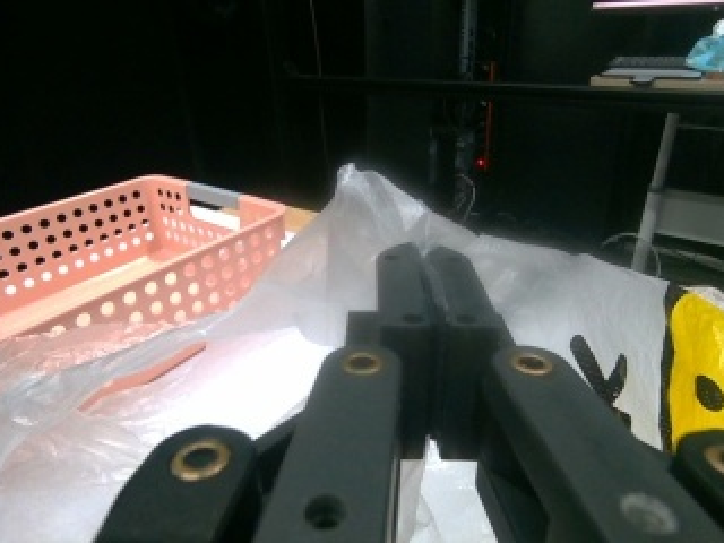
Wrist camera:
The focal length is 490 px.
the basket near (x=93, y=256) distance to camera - 497 mm
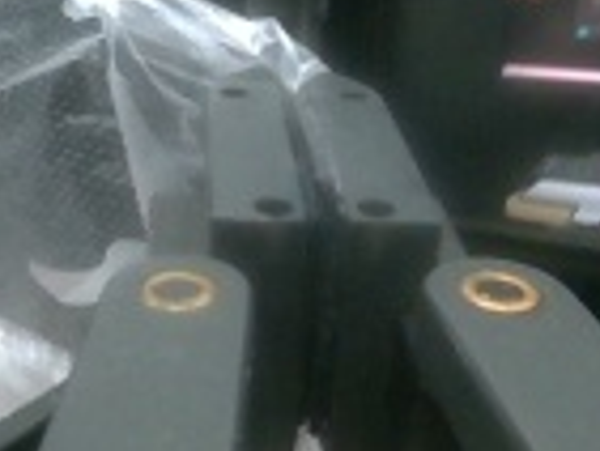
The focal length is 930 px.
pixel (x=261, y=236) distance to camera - 82 mm
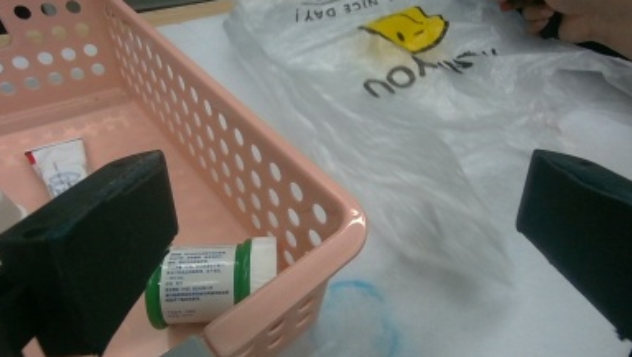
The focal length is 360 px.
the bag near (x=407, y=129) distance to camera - 304 mm
